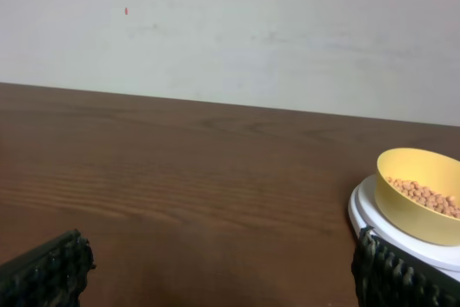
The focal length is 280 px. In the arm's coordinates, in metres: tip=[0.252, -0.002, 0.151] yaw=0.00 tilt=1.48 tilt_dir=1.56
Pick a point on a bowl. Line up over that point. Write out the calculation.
Bowl: at (431, 224)
Going straight down, the gripper lands: below the image
Offset right in the image ≈ 0.197 m
Offset up in the image ≈ 0.117 m
Image right, in the arm's axes = (cos(yaw), sin(yaw)) = (cos(0.00), sin(0.00)) = (1.000, 0.000)
Image up, in the arm's axes = (-sin(yaw), cos(yaw)) = (0.000, 1.000)
Move = offset right · image right + offset up · image up = 0.197 · (1.000, 0.000) + 0.117 · (0.000, 1.000) = (0.197, 0.117) m
Goal = tip + move = (0.252, -0.002) + (0.197, 0.117) = (0.449, 0.115) m
Length of the move = √(0.197² + 0.117²) = 0.229 m
Lined up to begin with (within 0.02 m)? 0.229 ≥ 0.02, so no
